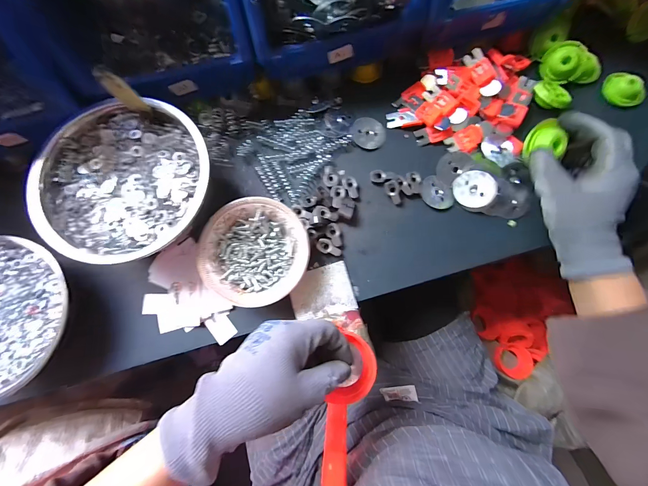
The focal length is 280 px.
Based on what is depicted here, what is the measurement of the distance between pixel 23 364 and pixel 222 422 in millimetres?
287

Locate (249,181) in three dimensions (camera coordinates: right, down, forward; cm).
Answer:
(-9.9, -8.2, 37.8)

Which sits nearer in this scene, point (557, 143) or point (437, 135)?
point (557, 143)

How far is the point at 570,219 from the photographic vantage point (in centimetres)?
28.0

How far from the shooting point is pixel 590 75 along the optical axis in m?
0.39

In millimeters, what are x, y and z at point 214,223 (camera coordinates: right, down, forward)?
(-126, -22, 326)

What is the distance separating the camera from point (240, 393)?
191 mm

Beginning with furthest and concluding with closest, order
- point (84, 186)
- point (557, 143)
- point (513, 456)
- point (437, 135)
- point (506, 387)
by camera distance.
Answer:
point (506, 387)
point (437, 135)
point (84, 186)
point (557, 143)
point (513, 456)

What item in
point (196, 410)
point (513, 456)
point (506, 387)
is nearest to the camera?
point (196, 410)

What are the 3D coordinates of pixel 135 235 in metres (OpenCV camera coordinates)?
(-0.203, -0.008, 0.305)

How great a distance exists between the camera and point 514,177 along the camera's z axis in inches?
14.28

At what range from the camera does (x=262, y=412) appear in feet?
0.61

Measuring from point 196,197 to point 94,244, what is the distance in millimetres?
124

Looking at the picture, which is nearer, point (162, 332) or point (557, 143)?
point (557, 143)

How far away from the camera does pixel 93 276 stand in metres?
0.33

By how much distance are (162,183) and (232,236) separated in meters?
0.09

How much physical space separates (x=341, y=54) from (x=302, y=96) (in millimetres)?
73

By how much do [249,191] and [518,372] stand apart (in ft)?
2.18

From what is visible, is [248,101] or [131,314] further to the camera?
[248,101]

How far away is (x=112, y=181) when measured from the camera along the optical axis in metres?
0.32

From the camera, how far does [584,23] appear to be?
519 mm

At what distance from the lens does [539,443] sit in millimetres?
427
